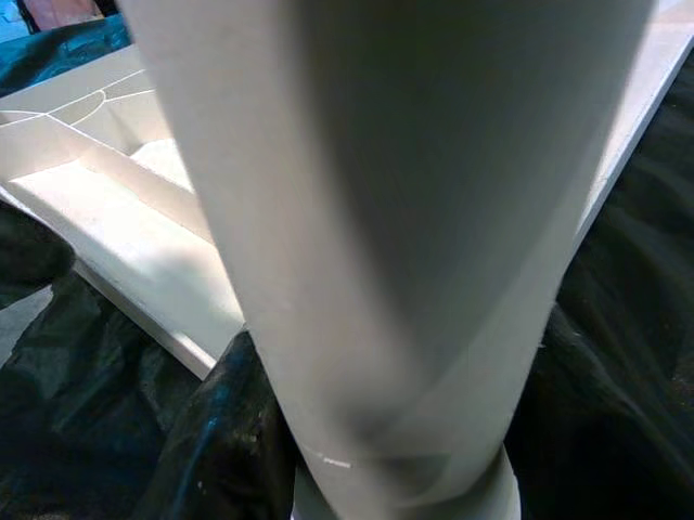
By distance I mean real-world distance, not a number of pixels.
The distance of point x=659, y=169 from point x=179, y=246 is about 25 cm.
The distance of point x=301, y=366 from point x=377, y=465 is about 2 cm.
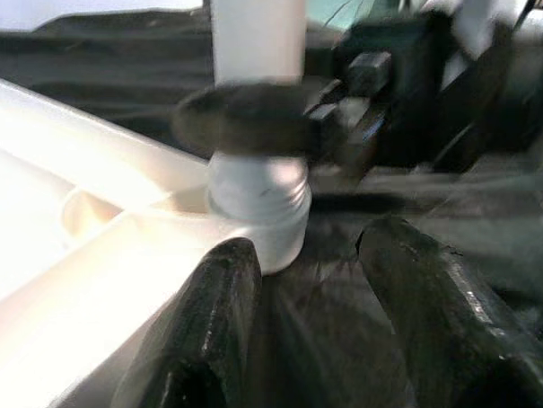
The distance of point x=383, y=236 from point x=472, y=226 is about 14 cm.
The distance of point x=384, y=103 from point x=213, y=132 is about 5 cm.
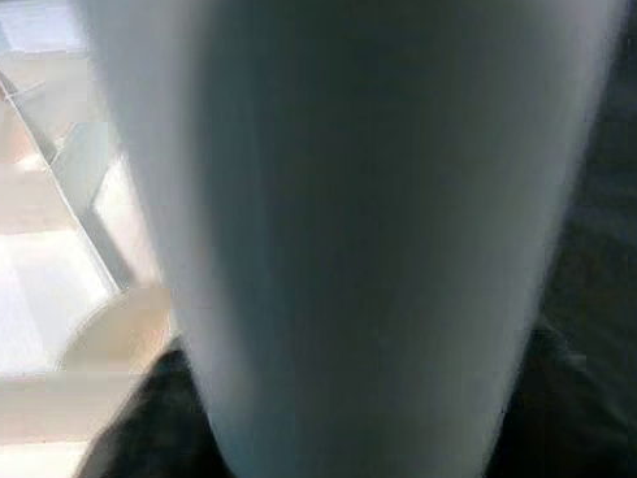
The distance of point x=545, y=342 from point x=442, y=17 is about 4 cm.
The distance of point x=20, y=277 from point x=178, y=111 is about 21 cm.
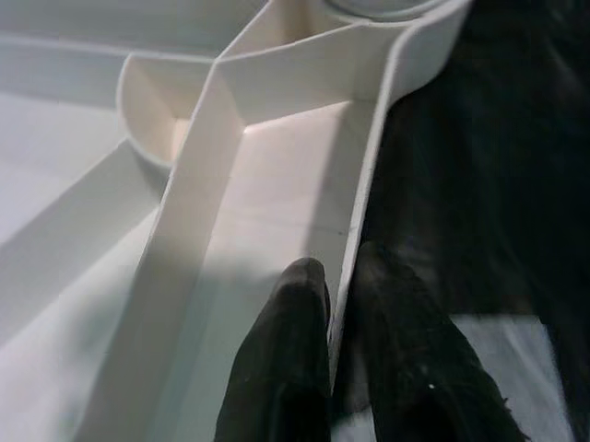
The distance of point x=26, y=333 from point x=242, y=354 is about 12 cm.
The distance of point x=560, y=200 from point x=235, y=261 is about 11 cm.
